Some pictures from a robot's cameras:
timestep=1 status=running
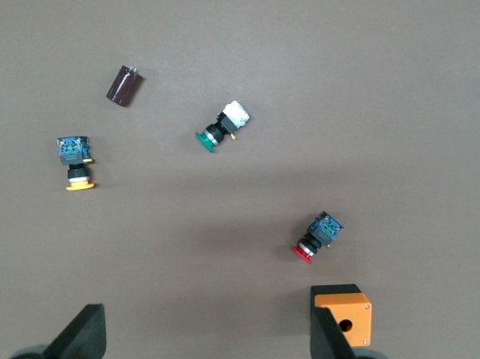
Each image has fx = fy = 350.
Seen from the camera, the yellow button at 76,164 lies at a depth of 20 inches.
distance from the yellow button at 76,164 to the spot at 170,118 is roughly 6 inches
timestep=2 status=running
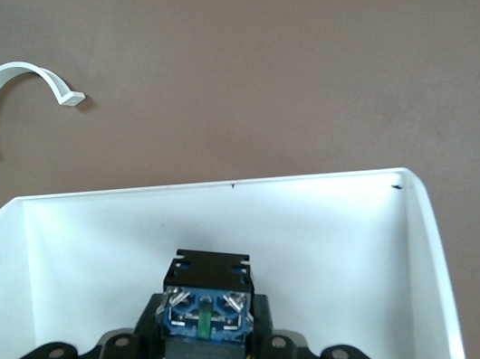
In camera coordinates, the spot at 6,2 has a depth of 19 inches.
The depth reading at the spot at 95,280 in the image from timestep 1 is 22 inches.
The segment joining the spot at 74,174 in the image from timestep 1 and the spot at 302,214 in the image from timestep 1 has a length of 14 inches.
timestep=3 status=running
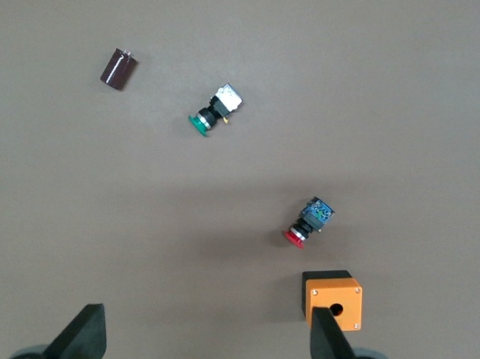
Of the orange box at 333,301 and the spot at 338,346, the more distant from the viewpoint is the orange box at 333,301.
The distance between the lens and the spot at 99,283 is 22 inches.
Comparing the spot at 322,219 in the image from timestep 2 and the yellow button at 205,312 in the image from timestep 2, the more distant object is the spot at 322,219 in the image from timestep 2.
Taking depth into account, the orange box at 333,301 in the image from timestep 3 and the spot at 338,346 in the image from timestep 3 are 17 inches apart.
